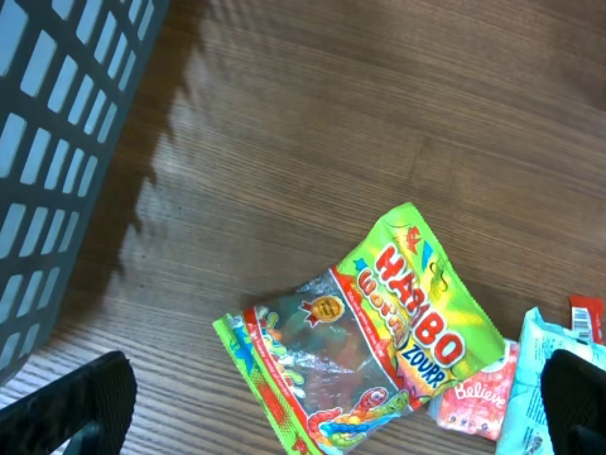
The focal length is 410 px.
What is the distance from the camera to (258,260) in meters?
0.324

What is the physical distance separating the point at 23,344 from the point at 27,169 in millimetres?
121

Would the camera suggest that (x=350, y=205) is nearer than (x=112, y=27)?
No

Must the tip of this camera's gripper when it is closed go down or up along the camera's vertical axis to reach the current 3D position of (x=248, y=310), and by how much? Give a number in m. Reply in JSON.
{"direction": "down", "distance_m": 0.028}

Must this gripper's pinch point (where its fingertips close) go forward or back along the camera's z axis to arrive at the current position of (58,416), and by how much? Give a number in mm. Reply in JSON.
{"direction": "back", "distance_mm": 20}

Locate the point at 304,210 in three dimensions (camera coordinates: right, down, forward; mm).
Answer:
(2, -14, 327)

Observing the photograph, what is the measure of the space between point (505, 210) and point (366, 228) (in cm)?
12.1

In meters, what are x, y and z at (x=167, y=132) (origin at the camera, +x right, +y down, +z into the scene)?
(-0.104, -0.074, 0.328)

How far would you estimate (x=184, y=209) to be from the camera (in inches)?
12.79

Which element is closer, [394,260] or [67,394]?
[67,394]

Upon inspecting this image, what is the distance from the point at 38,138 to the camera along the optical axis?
203 mm

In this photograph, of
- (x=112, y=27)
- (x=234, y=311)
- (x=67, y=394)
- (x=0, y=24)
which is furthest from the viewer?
(x=234, y=311)

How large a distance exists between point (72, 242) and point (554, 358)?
29.2cm

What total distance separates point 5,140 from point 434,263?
0.249 meters

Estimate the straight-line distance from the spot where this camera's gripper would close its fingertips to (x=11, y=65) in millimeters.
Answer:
171

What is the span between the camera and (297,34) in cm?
33.6

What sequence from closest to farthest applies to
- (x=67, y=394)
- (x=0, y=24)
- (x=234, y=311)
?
(x=67, y=394) → (x=0, y=24) → (x=234, y=311)

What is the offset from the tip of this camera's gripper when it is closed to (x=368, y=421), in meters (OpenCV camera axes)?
(0.037, 0.101, 0.186)

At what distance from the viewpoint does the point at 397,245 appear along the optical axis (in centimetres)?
29.3

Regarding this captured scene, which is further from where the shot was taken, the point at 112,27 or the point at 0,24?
the point at 112,27

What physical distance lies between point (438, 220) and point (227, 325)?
0.608 feet

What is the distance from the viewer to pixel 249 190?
32.7 cm

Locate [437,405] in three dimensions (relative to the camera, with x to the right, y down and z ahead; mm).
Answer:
(101, 133, 297)

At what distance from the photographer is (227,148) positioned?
0.328 meters

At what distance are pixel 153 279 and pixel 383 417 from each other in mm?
196

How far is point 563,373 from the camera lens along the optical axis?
82 millimetres

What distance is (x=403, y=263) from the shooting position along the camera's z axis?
11.41 inches
